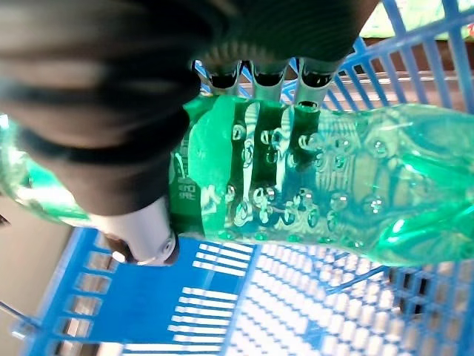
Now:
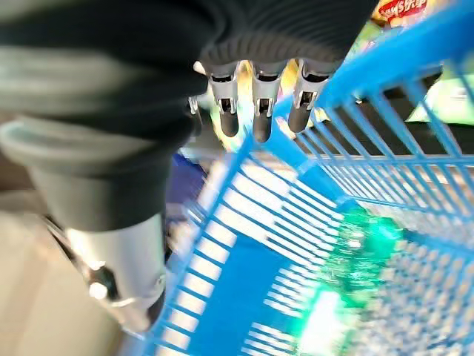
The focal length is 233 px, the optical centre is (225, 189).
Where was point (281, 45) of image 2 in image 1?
on the gripper
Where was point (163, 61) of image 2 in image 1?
on the gripper
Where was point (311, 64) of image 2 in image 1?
on the gripper
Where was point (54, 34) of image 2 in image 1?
on the gripper
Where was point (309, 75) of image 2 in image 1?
on the gripper
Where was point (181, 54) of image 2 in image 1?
on the gripper
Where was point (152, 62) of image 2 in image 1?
on the gripper
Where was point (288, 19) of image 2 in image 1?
on the gripper
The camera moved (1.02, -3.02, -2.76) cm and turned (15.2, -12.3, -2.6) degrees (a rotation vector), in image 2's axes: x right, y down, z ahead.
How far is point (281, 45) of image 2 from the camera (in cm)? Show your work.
In image 1: it moves with the camera, so can't triangulate
Depth by eye ≈ 7.2 cm
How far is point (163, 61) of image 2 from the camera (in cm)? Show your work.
In image 1: it moves with the camera, so can't triangulate
Depth by eye ≈ 4.7 cm
